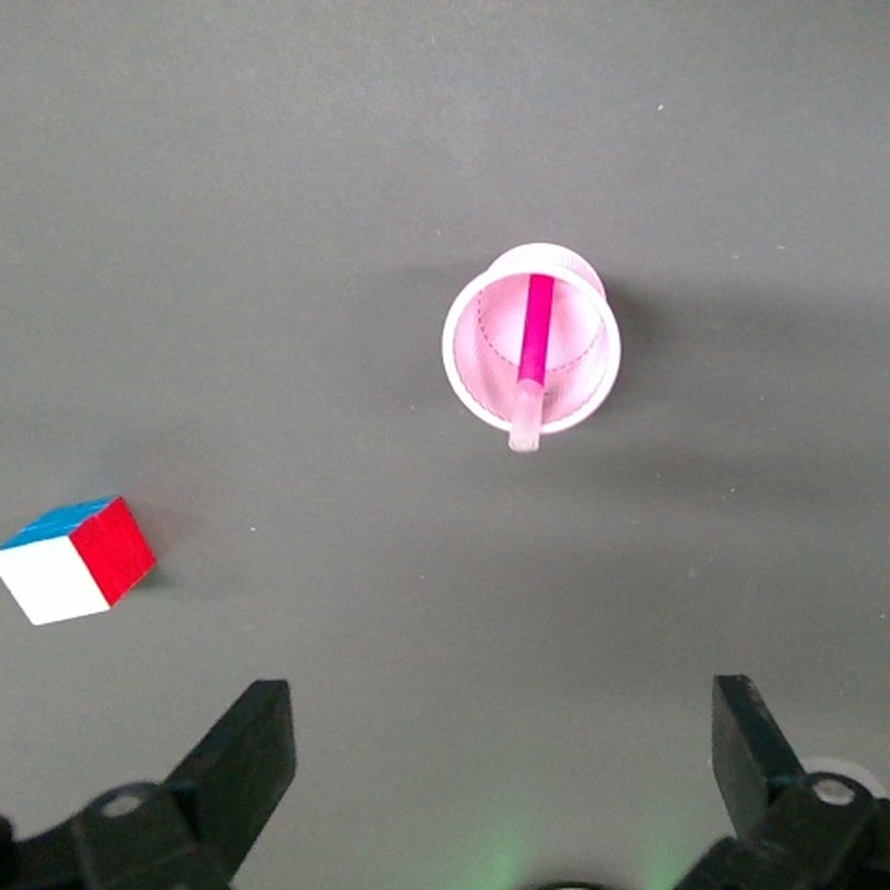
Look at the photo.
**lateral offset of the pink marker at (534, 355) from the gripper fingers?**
Right 0.1 cm

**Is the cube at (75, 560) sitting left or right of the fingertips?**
Left

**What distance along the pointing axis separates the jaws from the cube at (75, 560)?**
31.0 cm

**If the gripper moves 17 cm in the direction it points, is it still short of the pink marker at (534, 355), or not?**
Yes

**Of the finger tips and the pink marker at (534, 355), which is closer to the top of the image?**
The pink marker at (534, 355)

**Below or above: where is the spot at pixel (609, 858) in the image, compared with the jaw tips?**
Below

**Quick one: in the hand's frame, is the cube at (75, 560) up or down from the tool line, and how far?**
Down 3.7 cm

